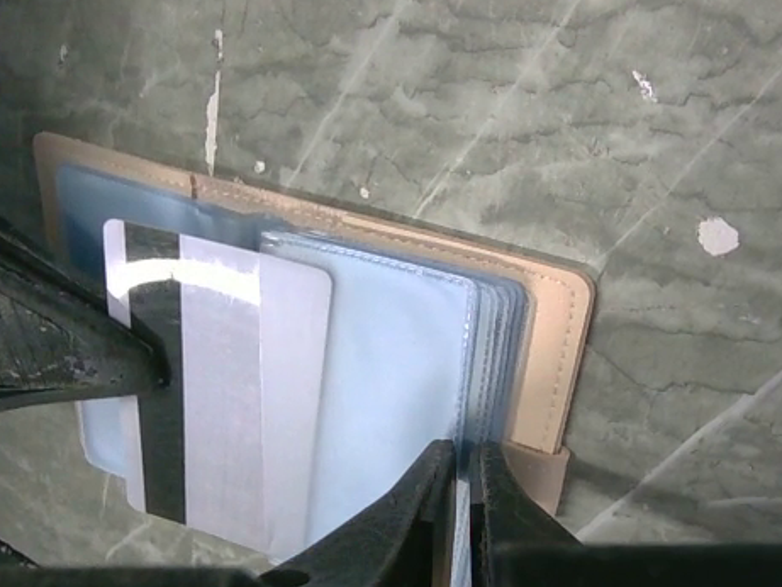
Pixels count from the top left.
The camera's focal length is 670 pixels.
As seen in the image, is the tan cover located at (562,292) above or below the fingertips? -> In the image, the tan cover located at (562,292) is above the fingertips.
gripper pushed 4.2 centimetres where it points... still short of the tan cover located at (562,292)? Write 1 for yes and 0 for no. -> 0
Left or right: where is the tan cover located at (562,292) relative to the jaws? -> It's right for the tan cover located at (562,292).
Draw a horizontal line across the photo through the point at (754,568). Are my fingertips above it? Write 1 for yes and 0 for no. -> 1.
